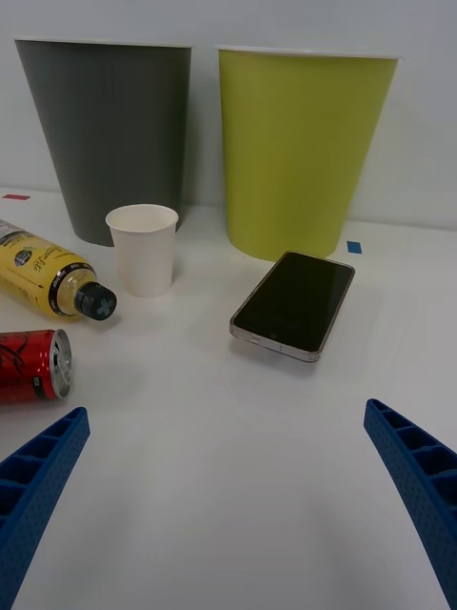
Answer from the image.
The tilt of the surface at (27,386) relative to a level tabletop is 81 deg.
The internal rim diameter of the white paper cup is 2.6 in.
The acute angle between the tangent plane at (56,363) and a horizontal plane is 82 deg.
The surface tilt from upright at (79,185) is 4 deg.
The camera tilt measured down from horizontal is 35 deg.
